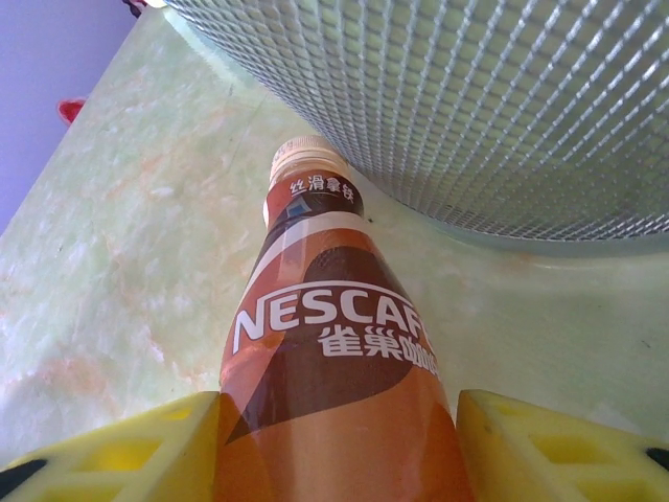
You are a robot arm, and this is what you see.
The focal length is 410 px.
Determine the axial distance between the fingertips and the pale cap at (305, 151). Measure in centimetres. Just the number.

8.8

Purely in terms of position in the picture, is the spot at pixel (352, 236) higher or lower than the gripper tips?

Higher

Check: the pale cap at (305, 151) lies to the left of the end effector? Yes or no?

Yes

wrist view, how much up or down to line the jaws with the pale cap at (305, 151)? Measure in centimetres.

up 4.2

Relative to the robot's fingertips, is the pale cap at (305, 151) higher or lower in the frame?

Higher

